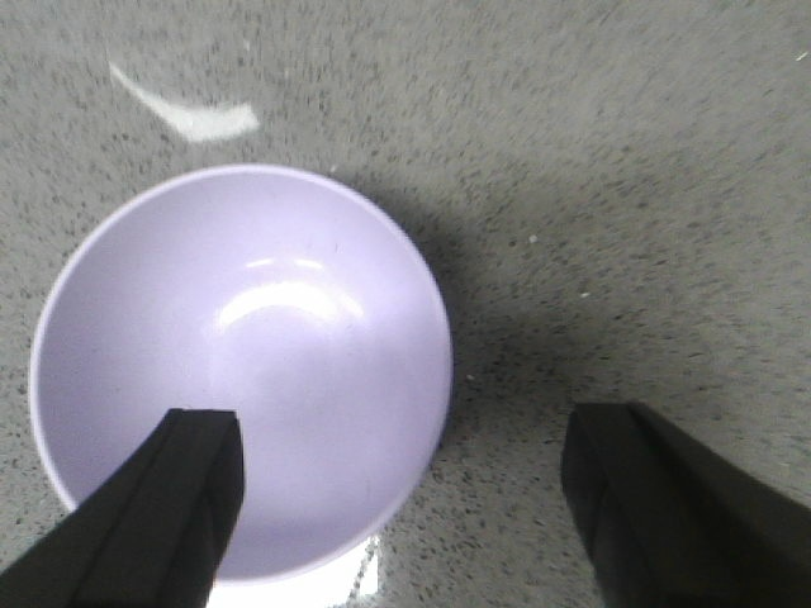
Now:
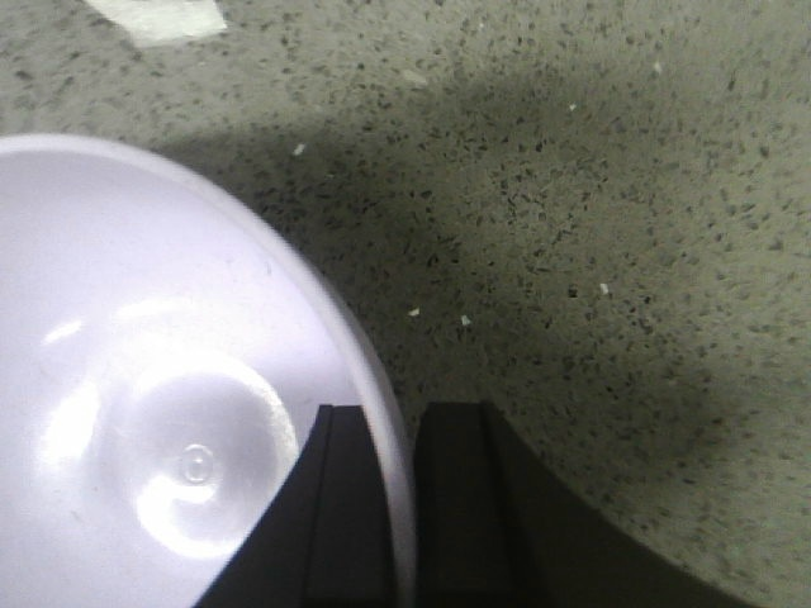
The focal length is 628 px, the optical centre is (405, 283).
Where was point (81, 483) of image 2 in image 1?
[208, 369]
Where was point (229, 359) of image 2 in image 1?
[295, 284]
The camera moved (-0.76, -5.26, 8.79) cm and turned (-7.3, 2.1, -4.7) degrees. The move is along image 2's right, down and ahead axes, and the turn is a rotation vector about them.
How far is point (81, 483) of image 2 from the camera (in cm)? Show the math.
In image 1: (208, 369)
Lens distortion: small
Corrected for the turn = (208, 369) rotated by (7.3, -2.1, 4.7) degrees = (181, 272)
Disparity in y = 272 - 483 = -211 px
Pixels from centre = 272 - 283 = -11 px
Depth = (focal length · move down - pixels from centre · move ahead) / disparity = (628 · (-5.26) - (-11) · 8.79) / (-211) = (-3303.28 - (-96.69)) / (-211) = -3206.59 / (-211) = 15.2 cm
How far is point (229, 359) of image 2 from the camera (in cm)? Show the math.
In image 1: (295, 284)
Lens distortion: small
Corrected for the turn = (295, 284) rotated by (7.3, -2.1, 4.7) degrees = (274, 193)
Disparity in y = 193 - 359 = -166 px
Pixels from centre = 193 - 283 = -90 px
Depth = (focal length · move down - pixels from centre · move ahead) / disparity = (628 · (-5.26) - (-90) · 8.79) / (-166) = (-3303.28 - (-791.1)) / (-166) = -2512.18 / (-166) = 15.1 cm
